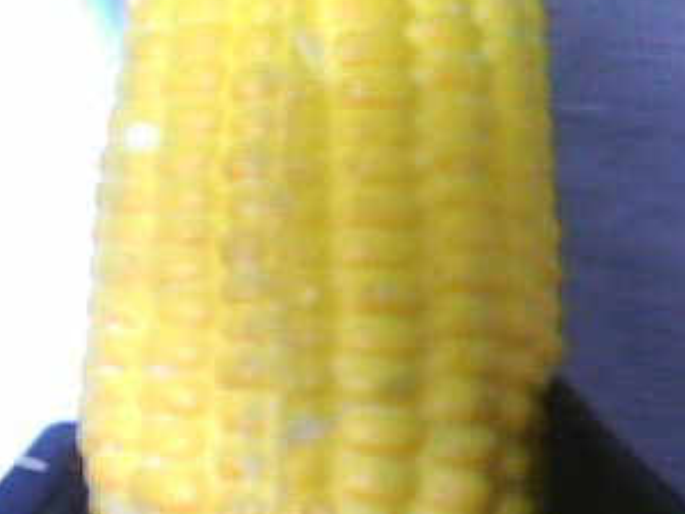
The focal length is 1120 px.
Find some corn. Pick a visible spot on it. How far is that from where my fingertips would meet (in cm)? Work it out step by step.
Where the fingertips would meet: at (327, 501), depth ≈ 11.7 cm
Corn: at (323, 346), depth ≈ 9.3 cm
Forward = object depth − fingertip depth = 9.3 − 11.7 = -2.4 cm
Right of the fingertips ≈ -0.1 cm
Down from the fingertips ≈ -1.9 cm
Straight-line distance = √(forward² + right² + down²) = √((-2.4)² + (-0.1)² + (-1.9)²) = 3.1 cm
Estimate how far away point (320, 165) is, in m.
0.097
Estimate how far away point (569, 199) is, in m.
0.239
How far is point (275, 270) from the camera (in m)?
0.095
